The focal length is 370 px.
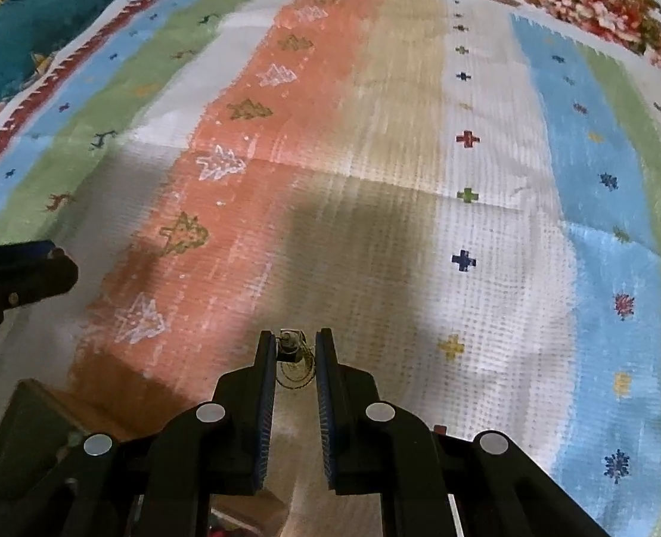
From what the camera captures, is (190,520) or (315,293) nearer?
(190,520)

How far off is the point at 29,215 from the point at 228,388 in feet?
1.04

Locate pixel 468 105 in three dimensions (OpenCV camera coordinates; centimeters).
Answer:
(13.4, -15.3, 30.7)

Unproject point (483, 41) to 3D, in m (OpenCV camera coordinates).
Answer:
(0.200, -0.282, 0.370)

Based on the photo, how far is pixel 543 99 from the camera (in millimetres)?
316

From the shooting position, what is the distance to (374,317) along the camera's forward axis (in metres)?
0.22

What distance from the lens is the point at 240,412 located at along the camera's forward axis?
79mm

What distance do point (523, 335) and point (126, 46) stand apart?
1.927 feet

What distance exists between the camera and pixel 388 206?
0.25 m

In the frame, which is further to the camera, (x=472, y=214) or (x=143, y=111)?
(x=143, y=111)

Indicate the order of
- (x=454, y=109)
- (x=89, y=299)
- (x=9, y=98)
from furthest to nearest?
(x=9, y=98) → (x=454, y=109) → (x=89, y=299)

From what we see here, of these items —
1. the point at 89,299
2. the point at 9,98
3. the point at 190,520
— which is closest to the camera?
the point at 190,520

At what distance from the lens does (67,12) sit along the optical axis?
0.42 meters

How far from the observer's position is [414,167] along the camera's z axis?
26.9 centimetres

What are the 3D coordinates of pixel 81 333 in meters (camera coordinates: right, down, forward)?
(-0.169, 0.046, 0.206)

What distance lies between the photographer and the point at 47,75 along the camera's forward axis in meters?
0.39

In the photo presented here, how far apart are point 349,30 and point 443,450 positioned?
0.44 m

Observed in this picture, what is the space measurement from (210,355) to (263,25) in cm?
40.5

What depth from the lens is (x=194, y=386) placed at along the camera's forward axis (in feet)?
0.64

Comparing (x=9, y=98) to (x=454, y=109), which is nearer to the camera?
(x=454, y=109)

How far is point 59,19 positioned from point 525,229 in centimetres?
76.7

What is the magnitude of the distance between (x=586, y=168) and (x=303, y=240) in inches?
10.46

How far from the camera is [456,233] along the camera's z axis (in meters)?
0.24
